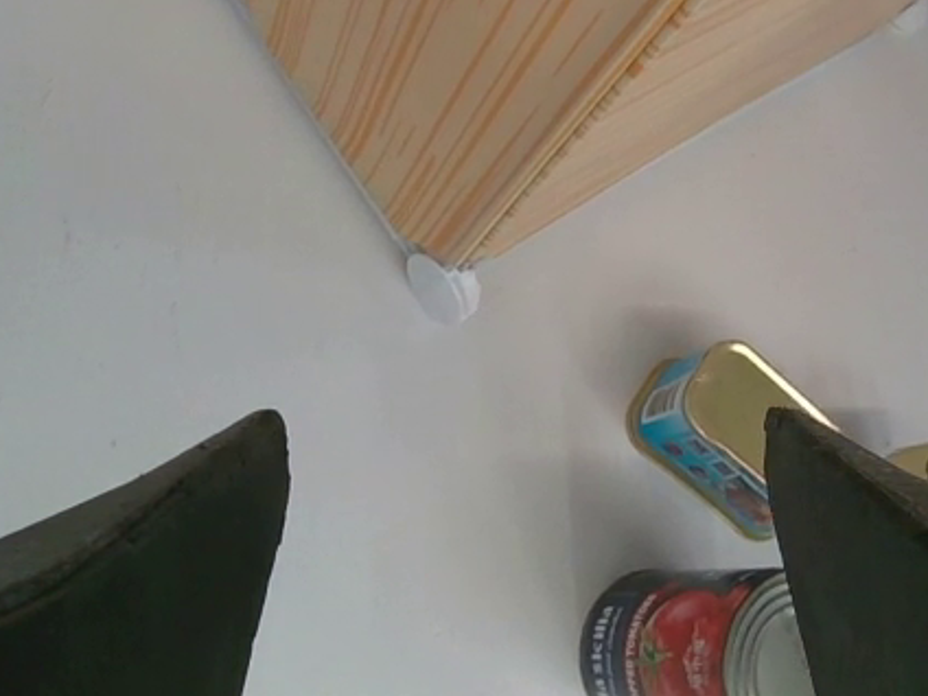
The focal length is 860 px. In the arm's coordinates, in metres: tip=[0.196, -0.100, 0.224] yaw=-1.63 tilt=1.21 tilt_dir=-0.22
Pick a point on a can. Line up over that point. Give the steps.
Can: at (692, 662)
Spot straight below the gripper: (323, 526)
Error right in the image ≈ 0.116 m
Error up in the image ≈ -0.050 m
Image right, in the arm's axes = (cos(yaw), sin(yaw)) = (cos(-1.63), sin(-1.63)) = (-0.059, -0.998)
Image up, in the arm's axes = (-sin(yaw), cos(yaw)) = (0.998, -0.059)
Move = error right · image right + error up · image up = 0.116 · (-0.059, -0.998) + (-0.050) · (0.998, -0.059) = (-0.057, -0.113) m
Goal = tip + move = (0.196, -0.100) + (-0.057, -0.113) = (0.139, -0.213) m
Distance to move = √((-0.057)² + (-0.113)²) = 0.127 m
Lined up already (within 0.02 m)? 0.127 ≥ 0.02, so no
